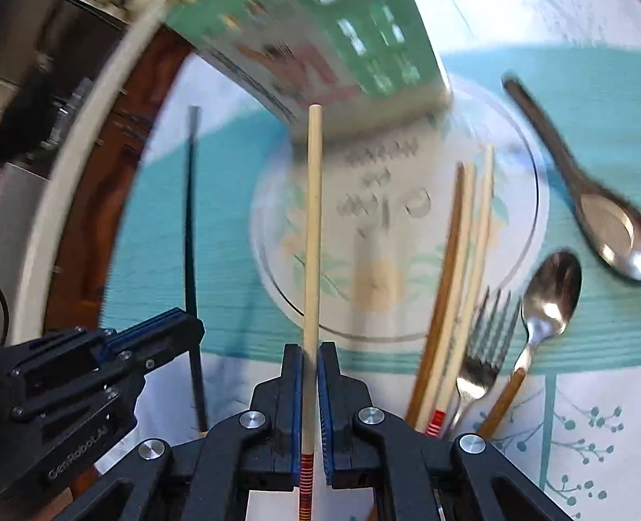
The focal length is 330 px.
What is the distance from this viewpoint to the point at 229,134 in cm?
33.1

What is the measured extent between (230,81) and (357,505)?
0.472 meters

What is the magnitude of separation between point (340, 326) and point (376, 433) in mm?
134

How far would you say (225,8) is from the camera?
0.451 feet

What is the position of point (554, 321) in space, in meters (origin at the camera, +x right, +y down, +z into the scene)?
(0.131, 0.032, 0.144)

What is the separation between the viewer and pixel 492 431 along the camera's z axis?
143mm

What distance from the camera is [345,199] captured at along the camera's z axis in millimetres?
233

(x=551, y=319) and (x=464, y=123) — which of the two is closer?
(x=551, y=319)

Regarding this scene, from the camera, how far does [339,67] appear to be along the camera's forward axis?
0.182 metres

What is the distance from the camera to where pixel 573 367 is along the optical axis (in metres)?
0.131

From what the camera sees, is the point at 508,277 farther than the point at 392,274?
No

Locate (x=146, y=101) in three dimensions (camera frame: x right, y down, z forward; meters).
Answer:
(-0.373, -0.351, 0.569)

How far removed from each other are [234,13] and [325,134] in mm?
128

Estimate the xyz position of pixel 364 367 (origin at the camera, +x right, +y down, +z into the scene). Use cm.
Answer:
(2.7, 6.5, 19.1)

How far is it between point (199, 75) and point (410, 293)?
0.474 meters

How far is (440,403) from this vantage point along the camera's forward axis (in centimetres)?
16.2

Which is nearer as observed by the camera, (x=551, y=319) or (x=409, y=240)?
(x=551, y=319)

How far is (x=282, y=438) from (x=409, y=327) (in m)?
0.128

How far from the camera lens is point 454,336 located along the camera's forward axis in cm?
17.1

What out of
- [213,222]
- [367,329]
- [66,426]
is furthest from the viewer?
[213,222]

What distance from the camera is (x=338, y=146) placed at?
0.250m

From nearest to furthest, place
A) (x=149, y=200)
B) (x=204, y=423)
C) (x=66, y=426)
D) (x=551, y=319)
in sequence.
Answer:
1. (x=66, y=426)
2. (x=551, y=319)
3. (x=204, y=423)
4. (x=149, y=200)

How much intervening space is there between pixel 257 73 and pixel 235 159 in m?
0.131
